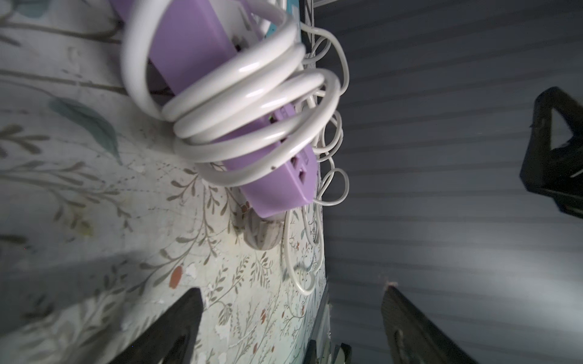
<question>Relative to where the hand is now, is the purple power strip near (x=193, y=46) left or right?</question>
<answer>The purple power strip near (x=193, y=46)? left.</answer>
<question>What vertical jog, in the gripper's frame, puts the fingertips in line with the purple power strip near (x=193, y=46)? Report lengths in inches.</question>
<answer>It's 3.8 inches up.</answer>
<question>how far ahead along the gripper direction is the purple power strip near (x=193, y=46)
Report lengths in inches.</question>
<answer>About 1.0 inches.</answer>
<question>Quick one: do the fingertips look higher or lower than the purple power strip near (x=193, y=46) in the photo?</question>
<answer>In the photo, the fingertips appear lower than the purple power strip near (x=193, y=46).</answer>
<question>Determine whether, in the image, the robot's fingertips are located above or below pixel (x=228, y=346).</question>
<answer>In the image, the robot's fingertips are above pixel (x=228, y=346).</answer>
